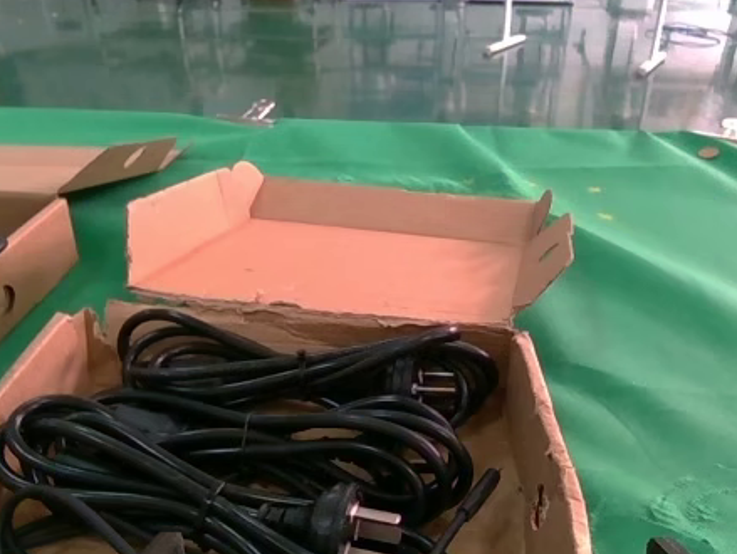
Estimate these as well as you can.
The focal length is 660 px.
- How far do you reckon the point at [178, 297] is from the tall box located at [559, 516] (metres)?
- 0.244 m
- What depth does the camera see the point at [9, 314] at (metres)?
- 0.420 m
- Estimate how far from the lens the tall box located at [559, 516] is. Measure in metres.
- 0.237 m
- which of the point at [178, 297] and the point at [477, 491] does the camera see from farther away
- the point at [178, 297]
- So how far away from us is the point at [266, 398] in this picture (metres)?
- 0.338 m
